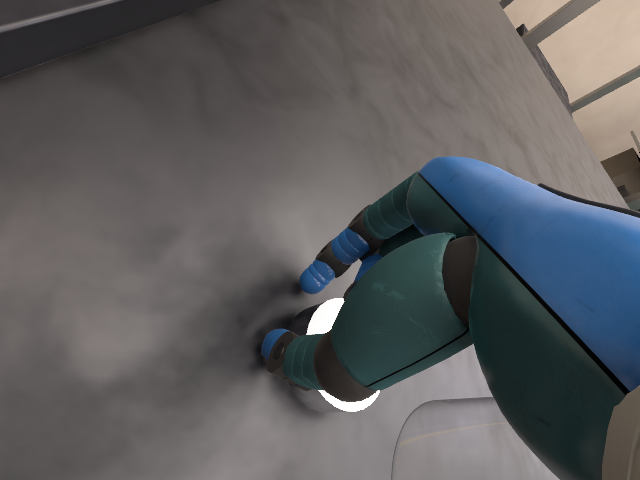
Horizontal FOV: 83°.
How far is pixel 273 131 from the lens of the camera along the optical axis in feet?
0.727

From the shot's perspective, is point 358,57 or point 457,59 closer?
point 358,57

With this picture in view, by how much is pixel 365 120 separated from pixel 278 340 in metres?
0.214

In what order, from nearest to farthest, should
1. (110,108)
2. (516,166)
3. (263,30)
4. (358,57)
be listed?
(110,108) < (263,30) < (358,57) < (516,166)

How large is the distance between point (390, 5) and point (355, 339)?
0.464 metres

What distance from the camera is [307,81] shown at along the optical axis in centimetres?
26.5

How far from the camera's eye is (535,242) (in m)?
0.067

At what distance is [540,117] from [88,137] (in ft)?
2.896

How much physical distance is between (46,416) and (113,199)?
79mm

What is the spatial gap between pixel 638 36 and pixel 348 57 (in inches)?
173.14

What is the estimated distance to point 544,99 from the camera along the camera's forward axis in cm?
90.1

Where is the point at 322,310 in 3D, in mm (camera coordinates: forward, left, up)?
(172, -1, -33)

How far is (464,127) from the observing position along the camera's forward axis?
447 millimetres

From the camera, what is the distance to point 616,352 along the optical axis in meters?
0.049

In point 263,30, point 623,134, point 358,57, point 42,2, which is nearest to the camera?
point 42,2

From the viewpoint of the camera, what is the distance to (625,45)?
3.321 meters

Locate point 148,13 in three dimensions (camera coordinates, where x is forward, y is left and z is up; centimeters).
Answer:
(17.8, 8.4, 11.1)

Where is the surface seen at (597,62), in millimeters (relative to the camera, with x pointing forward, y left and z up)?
(3475, -2657, 1700)

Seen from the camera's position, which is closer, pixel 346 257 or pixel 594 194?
pixel 346 257

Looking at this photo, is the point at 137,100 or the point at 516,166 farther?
the point at 516,166

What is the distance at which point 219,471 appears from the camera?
135mm

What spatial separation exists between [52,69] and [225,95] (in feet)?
0.267

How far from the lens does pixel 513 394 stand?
0.207 feet
